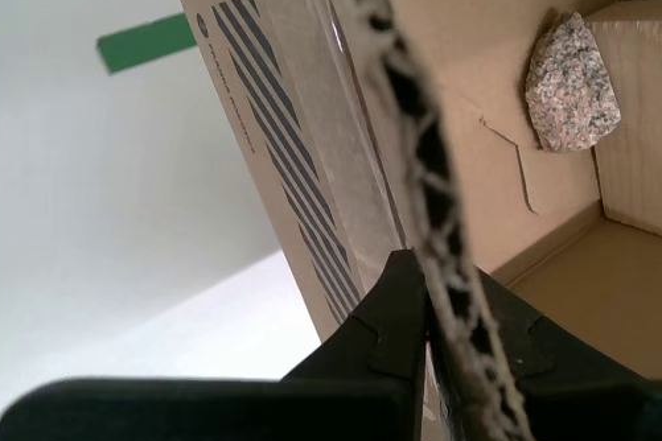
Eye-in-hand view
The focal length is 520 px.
### After the wrist spins the camera 180 degrees about its viewing axis, where does the rock appear, right or left?
a. right
b. left
b

### Would the rock appear on the left or right if this photo were shown unmirrored?
a. right
b. left
a

